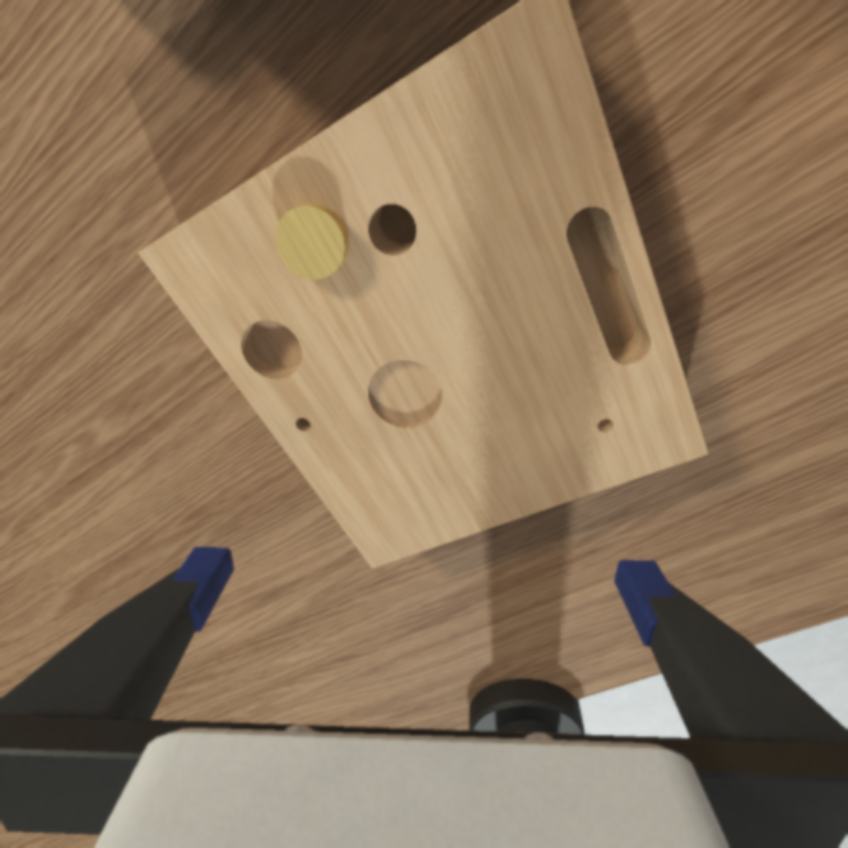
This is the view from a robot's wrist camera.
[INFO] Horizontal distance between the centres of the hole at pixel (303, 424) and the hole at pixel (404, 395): 5 cm
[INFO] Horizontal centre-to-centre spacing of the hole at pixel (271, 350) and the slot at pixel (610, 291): 15 cm
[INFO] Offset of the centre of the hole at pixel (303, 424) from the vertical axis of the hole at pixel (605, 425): 14 cm
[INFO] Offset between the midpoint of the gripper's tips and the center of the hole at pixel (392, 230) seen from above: 7 cm
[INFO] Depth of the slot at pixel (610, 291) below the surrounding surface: 2 cm
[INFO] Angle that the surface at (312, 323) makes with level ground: 0 deg
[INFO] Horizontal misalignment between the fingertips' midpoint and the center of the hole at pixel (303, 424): 7 cm
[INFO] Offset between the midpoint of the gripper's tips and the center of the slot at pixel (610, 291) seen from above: 8 cm
